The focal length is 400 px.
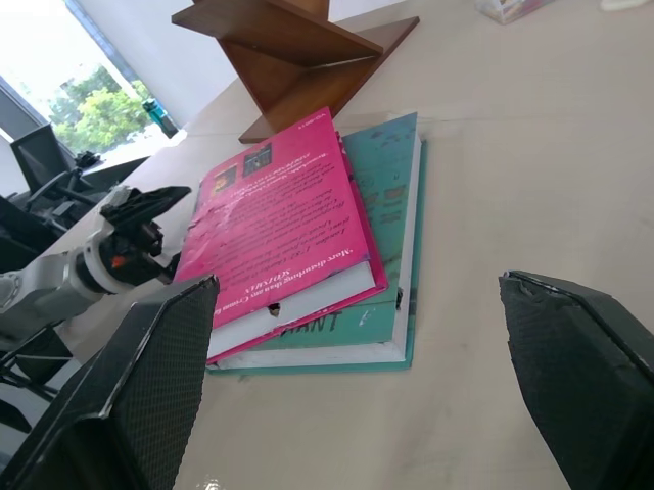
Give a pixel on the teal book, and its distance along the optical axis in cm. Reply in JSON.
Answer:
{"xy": [385, 253], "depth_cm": 26.5}

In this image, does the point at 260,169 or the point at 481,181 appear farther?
the point at 260,169

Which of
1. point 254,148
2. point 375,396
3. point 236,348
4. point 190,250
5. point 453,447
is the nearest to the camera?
point 453,447

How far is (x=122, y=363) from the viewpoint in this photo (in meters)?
0.062

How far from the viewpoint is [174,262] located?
0.403 metres

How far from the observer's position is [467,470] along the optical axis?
0.182 meters

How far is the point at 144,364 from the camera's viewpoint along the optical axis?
64mm

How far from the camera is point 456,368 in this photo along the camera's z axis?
217 mm

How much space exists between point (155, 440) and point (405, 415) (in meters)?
0.176

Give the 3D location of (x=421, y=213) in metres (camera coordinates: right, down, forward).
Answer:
(0.077, -0.024, 0.310)

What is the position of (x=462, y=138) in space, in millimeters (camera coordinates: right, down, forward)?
(121, -92, 346)

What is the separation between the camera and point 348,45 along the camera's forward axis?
0.524 m

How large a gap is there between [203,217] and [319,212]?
0.133 meters

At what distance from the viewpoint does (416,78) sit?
46.5 centimetres

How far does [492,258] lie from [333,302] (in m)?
0.103

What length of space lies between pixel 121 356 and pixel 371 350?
7.32 inches

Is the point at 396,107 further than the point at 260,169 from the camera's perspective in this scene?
Yes

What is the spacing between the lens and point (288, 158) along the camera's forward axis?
0.358 m
